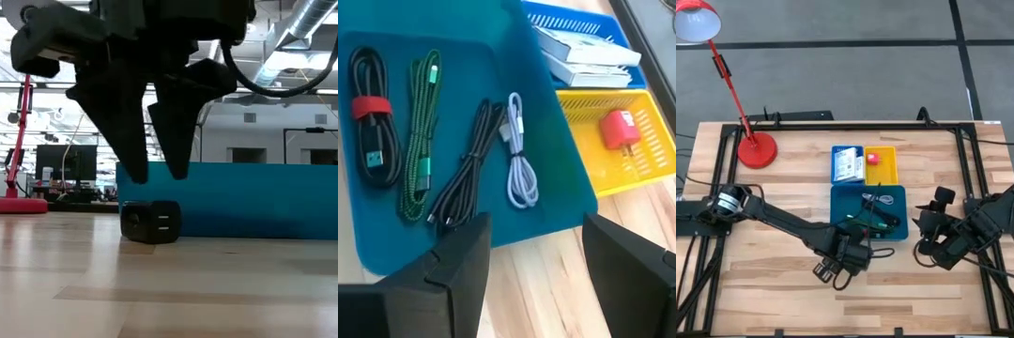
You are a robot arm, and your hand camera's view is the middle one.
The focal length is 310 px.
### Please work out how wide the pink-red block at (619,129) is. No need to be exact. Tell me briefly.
The pink-red block at (619,129) is approximately 2 inches in width.

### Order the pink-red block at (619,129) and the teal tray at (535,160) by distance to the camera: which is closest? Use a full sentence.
The nearer to the camera, of the pink-red block at (619,129) and the teal tray at (535,160), is the teal tray.

